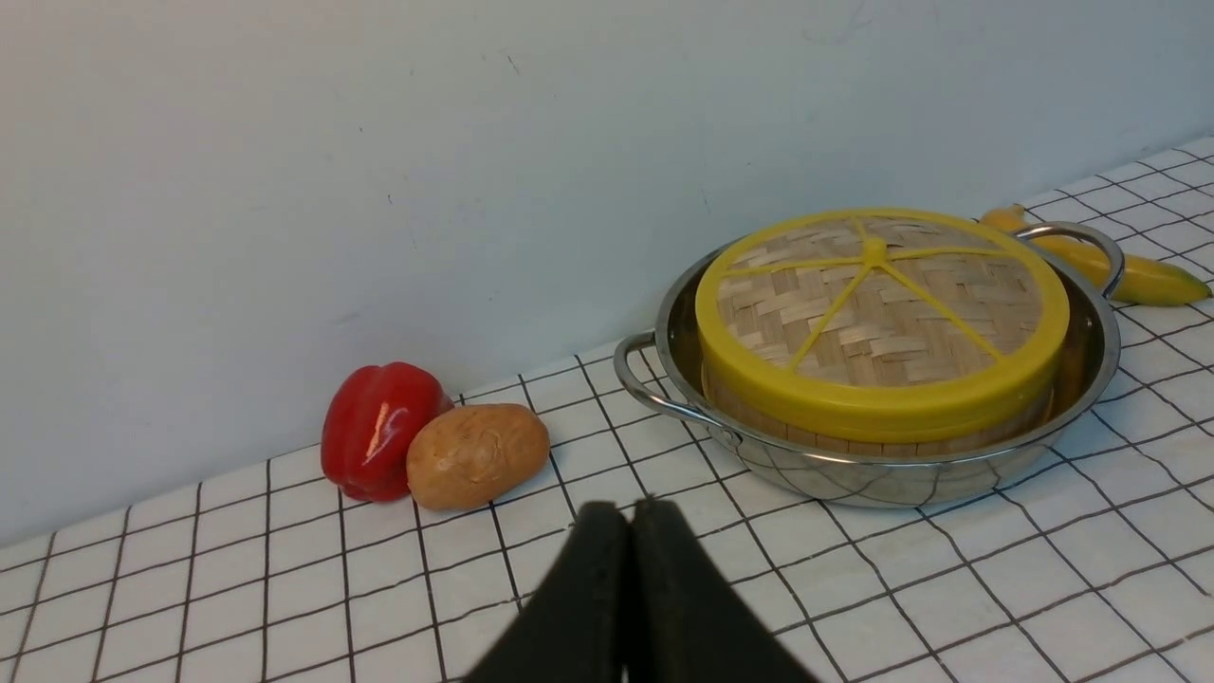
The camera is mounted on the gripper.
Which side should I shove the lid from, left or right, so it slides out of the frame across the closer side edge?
Left
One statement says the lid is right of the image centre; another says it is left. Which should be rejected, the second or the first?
The second
